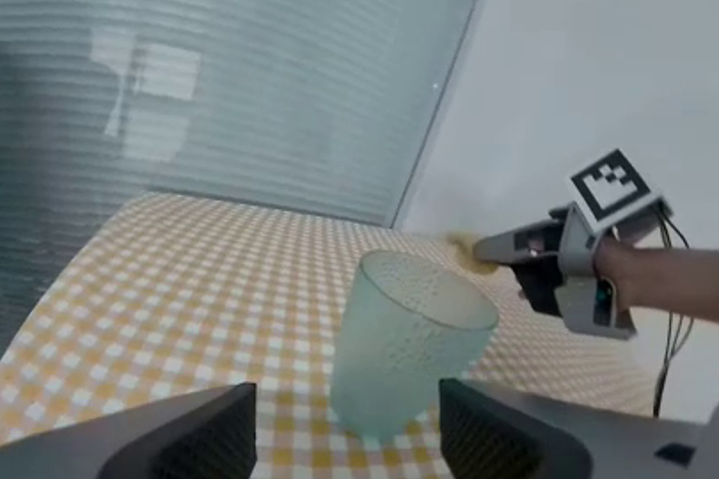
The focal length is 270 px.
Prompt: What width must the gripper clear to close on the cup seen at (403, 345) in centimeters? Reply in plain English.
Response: Close to 6.1 cm.

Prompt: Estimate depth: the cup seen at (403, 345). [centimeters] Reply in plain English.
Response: Roughly 10.6 cm from the viewpoint.

